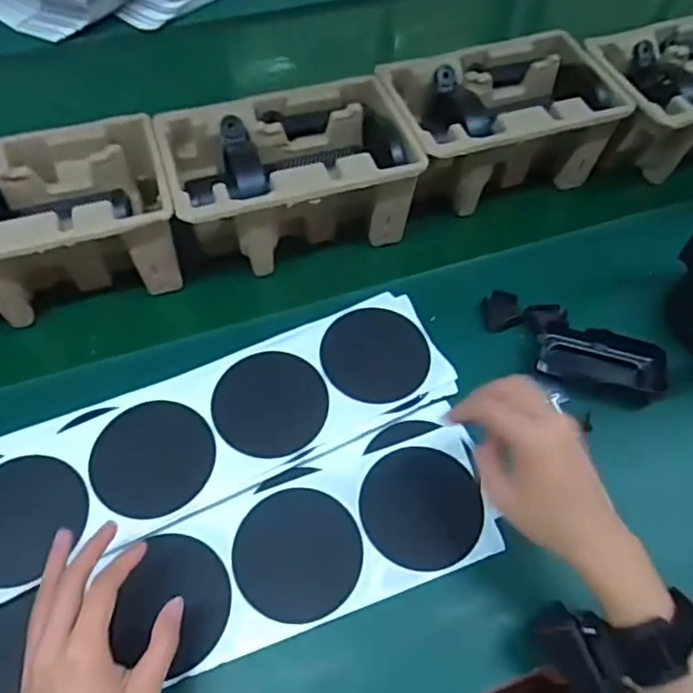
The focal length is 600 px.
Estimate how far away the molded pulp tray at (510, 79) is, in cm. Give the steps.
Edge pixels: (421, 146), (625, 93)
Real span ≈ 22.5 cm
Span in the image = sqrt((625 - 421)^2 + (146 - 93)^2) = 211 px
Distance = focal length * real span / span in the image = 600 * 22.5 / 211 = 64.0 cm
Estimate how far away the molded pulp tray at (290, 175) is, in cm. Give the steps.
Edge pixels: (174, 215), (424, 153)
Real span ≈ 25.3 cm
Span in the image = sqrt((424 - 174)^2 + (215 - 153)^2) = 258 px
Distance = focal length * real span / span in the image = 600 * 25.3 / 258 = 58.8 cm
